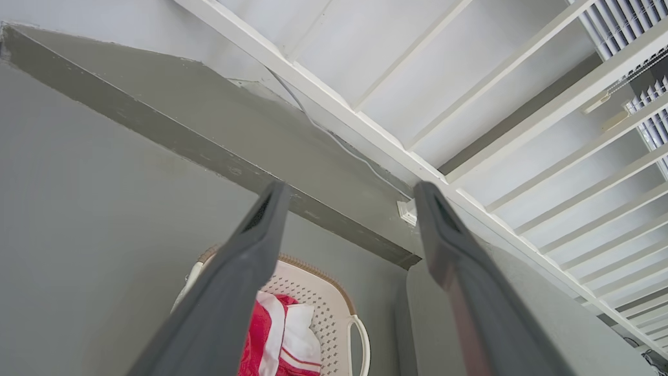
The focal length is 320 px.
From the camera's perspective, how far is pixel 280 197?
0.318ft

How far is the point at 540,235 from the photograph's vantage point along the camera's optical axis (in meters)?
1.181

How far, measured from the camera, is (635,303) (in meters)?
1.426

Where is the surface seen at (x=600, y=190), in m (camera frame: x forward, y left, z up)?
(0.990, -0.869, -0.009)

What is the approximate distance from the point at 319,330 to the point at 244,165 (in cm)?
37.4

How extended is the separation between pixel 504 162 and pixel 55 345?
125.6 cm

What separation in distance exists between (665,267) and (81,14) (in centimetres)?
209.4

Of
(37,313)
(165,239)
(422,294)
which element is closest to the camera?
(37,313)

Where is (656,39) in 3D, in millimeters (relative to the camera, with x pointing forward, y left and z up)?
(641, -722, 332)

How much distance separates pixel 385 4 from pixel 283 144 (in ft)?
1.536

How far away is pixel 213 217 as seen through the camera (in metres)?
0.646

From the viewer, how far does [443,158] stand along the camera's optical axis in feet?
3.901

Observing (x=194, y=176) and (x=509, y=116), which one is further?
(x=509, y=116)

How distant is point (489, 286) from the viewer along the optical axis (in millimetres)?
68

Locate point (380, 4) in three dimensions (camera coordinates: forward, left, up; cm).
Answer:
(82.7, -12.6, 49.6)

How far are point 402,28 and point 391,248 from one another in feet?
2.073

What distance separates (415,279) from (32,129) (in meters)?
0.802

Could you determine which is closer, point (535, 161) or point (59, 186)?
point (59, 186)

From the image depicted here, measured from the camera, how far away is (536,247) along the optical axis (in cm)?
122.5

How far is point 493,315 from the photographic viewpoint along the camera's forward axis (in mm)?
64

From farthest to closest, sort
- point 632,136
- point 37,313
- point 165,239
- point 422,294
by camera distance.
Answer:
point 632,136, point 422,294, point 165,239, point 37,313

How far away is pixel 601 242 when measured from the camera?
47.22 inches
